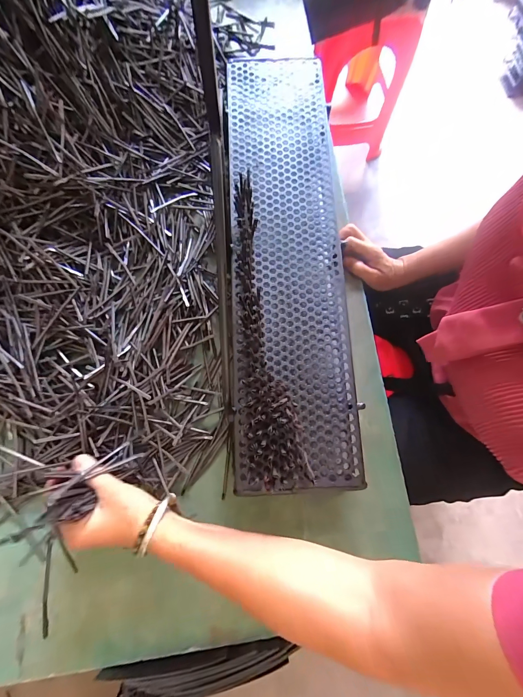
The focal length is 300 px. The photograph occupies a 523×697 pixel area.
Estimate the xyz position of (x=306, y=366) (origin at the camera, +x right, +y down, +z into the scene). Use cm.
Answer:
(5.2, 2.1, 35.6)

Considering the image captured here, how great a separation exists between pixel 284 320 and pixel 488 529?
3.640ft

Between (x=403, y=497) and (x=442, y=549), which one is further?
(x=442, y=549)

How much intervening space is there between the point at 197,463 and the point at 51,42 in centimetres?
56.8

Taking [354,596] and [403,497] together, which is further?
[403,497]

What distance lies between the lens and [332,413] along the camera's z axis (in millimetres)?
345

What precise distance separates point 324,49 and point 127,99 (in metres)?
0.749

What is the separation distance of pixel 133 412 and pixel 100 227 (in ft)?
0.887

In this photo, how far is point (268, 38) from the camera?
0.602 meters

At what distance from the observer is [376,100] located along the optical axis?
1.344 metres

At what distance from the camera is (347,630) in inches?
9.18

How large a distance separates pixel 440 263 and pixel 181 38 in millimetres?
563

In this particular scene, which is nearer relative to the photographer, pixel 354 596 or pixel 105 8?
pixel 354 596

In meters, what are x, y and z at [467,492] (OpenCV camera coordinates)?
(0.329, 0.230, 0.485)

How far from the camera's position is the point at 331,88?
3.308ft

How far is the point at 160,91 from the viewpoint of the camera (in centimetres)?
48.9

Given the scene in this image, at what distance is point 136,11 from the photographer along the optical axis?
0.475 m

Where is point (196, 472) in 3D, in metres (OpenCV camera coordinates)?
(-0.085, 0.162, 0.394)

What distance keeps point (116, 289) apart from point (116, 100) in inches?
11.04

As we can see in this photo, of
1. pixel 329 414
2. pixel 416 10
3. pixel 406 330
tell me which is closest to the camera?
pixel 329 414

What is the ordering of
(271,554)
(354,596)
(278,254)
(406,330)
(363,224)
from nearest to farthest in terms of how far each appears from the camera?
(354,596), (271,554), (278,254), (406,330), (363,224)

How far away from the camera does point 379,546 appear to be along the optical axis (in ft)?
1.223

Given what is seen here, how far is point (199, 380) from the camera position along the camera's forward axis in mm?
430
